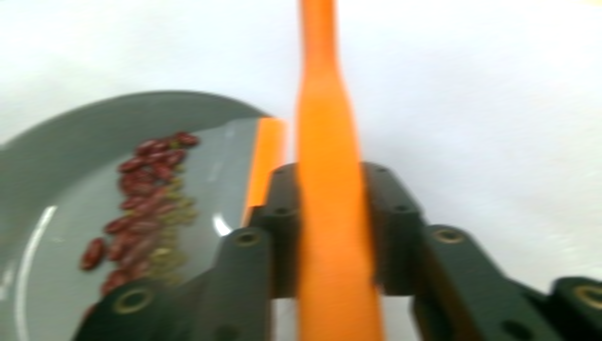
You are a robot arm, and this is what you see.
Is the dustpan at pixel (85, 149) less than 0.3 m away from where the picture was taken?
Yes

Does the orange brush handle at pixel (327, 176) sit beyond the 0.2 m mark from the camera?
No

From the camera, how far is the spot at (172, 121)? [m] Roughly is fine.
0.20 m

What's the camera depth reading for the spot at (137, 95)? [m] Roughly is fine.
0.20 m

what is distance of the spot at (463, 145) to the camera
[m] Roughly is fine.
0.19 m

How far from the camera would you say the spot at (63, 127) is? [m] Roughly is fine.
0.18 m

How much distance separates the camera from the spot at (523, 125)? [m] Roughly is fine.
0.20 m

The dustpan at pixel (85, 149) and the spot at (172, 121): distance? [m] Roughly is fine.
0.05 m

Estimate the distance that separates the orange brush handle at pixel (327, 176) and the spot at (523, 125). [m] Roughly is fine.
0.17 m

